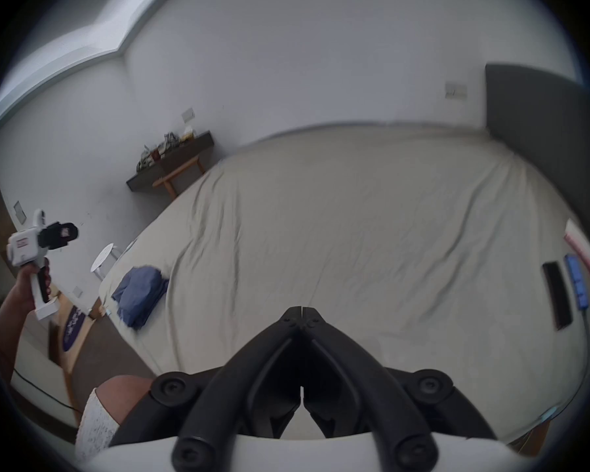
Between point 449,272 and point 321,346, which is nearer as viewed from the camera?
point 321,346

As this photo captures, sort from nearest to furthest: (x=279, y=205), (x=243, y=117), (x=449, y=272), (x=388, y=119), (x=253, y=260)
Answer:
1. (x=449, y=272)
2. (x=253, y=260)
3. (x=279, y=205)
4. (x=388, y=119)
5. (x=243, y=117)

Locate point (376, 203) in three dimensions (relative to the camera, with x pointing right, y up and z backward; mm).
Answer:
(205, 81, -439)

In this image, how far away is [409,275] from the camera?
0.279 m

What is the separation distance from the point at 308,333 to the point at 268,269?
0.310m

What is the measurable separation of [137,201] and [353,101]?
2.304m

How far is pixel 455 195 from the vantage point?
0.376m

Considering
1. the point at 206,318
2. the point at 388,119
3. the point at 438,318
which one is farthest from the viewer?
the point at 388,119

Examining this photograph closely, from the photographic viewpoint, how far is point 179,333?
30.6cm

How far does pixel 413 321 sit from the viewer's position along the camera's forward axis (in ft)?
0.733

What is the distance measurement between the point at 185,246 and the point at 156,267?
4.93 inches

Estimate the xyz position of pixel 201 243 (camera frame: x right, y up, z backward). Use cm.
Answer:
(-28.1, -2.3, -52.0)

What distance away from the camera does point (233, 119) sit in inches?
51.58

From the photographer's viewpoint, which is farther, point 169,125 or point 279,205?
point 169,125

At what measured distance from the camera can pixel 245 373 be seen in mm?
50

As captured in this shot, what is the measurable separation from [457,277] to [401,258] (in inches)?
4.56

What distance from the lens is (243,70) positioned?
0.981 meters

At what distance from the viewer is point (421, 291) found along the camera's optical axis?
9.90 inches

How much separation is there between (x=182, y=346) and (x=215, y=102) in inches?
66.73

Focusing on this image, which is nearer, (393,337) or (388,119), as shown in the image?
(393,337)

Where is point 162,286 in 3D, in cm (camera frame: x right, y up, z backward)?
(-36.6, -14.0, -42.0)

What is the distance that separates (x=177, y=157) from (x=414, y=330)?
1651 mm

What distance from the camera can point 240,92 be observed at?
112.7 centimetres
